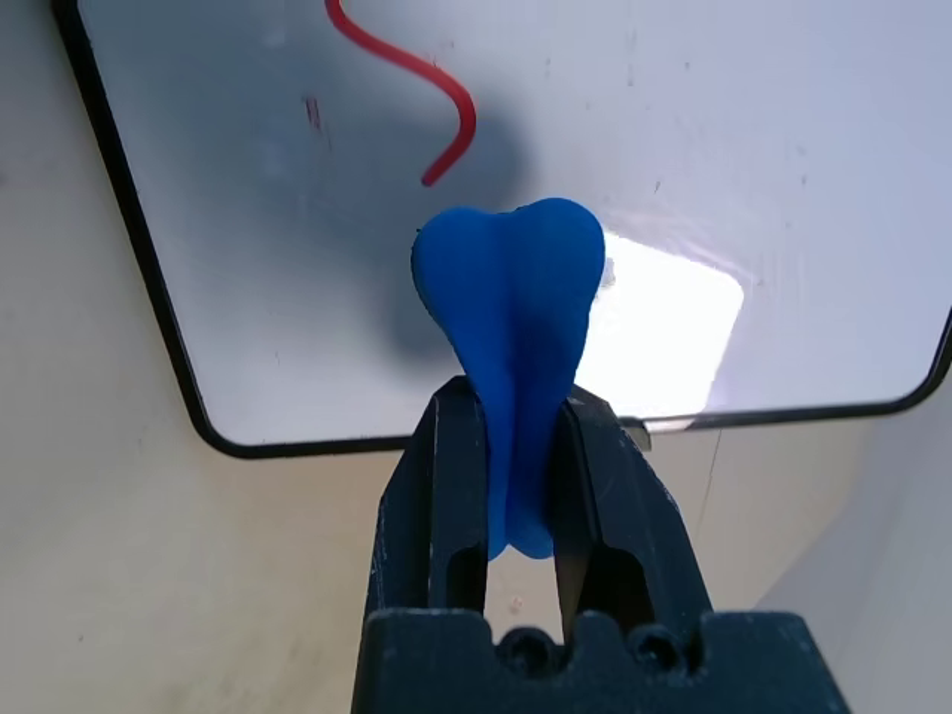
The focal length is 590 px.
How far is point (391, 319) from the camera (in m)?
0.152
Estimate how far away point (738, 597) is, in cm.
21.0
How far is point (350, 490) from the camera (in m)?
0.177
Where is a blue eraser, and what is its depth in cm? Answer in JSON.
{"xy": [512, 299], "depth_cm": 10.4}
